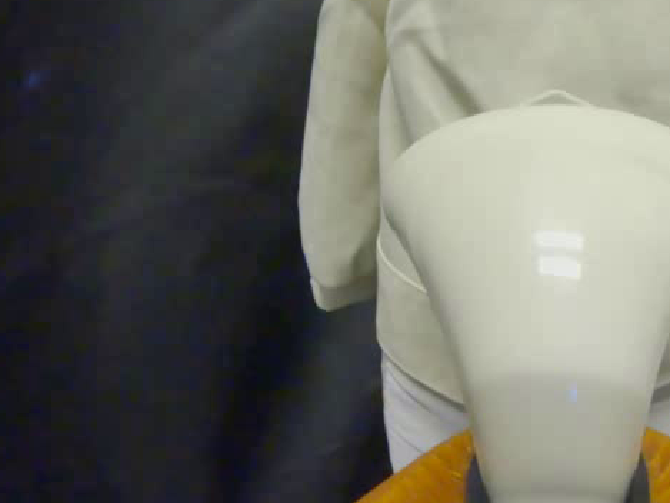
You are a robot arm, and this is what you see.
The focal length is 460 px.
pixel (600, 53) minus pixel (519, 480) depth: 2.5 cm.
more remote of pixel (645, 80) and pixel (532, 65): Pixel (532, 65).
pixel (505, 22) camera range: 12.3 cm.
pixel (440, 473) camera range: 10.5 cm.
pixel (506, 72) camera range: 12.9 cm.
